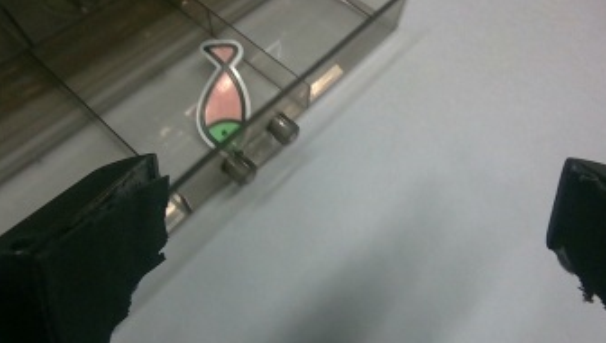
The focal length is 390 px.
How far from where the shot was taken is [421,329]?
14.8cm

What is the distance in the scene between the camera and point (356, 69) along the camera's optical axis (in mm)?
201

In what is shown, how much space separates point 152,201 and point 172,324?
80 millimetres

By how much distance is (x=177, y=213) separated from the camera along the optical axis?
16.2 centimetres

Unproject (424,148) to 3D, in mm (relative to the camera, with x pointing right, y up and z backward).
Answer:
(58, 11, -182)

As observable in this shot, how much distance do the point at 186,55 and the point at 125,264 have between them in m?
0.148

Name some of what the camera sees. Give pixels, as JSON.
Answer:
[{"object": "drawer", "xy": [316, 47]}]

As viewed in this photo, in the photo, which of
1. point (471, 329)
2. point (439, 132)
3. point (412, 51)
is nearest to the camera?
point (471, 329)

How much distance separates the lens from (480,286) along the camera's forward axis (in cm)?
15.6

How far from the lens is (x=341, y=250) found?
0.160 meters

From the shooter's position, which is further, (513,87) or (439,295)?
(513,87)

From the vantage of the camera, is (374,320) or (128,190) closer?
(128,190)

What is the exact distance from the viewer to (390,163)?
0.178 m

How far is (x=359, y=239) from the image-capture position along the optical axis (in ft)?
0.532

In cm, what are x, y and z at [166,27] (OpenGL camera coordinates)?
(-7.1, 7.5, -20.5)

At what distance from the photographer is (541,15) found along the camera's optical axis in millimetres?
229
